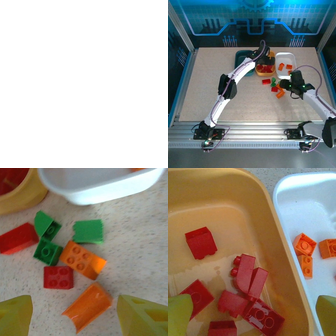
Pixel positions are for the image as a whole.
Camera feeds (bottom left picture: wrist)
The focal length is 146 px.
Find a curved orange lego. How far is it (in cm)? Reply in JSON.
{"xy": [88, 306], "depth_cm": 17.8}
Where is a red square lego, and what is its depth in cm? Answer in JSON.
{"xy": [58, 277], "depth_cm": 20.2}
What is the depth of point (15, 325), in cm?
6.9
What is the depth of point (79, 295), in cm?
20.9
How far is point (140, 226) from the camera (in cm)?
19.5
